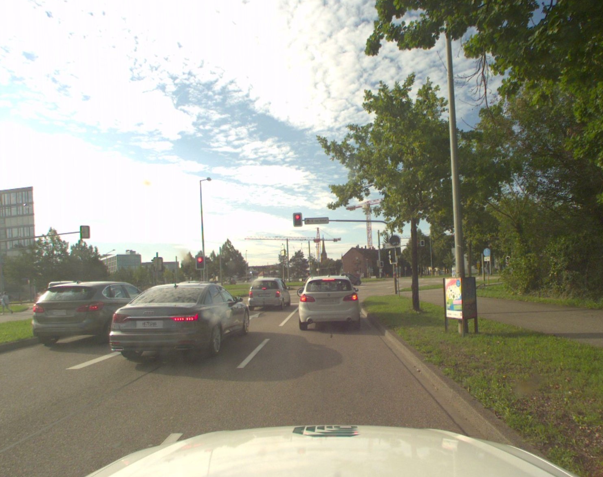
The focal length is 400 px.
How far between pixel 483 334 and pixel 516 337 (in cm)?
76

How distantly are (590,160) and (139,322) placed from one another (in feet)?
26.1

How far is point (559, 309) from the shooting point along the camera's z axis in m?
11.1

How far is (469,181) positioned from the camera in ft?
42.2

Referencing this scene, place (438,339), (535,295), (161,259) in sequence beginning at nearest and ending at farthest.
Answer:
1. (438,339)
2. (535,295)
3. (161,259)

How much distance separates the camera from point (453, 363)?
5.54 metres

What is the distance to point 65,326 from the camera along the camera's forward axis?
955 centimetres

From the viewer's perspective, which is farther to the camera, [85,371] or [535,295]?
[535,295]

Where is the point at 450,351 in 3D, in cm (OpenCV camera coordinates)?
(253, 188, 641)

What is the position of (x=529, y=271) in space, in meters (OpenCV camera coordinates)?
(8.70, 1.23, 14.59)

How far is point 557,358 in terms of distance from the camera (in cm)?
550

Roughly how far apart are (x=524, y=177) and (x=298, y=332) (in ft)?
28.3

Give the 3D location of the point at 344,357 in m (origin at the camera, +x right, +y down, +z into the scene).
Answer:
(0.82, 2.21, 7.21)

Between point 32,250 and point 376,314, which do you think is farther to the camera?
point 32,250

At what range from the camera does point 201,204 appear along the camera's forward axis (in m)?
33.1

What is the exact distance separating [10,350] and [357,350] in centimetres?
810

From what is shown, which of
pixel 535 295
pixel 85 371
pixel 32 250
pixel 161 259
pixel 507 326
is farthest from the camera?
pixel 32 250

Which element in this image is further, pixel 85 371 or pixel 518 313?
pixel 518 313

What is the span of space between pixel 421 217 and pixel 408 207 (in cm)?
174

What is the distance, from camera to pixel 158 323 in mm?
6970

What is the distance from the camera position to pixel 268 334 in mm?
10766

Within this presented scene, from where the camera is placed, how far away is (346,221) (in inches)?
1139

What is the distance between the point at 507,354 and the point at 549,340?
149 centimetres
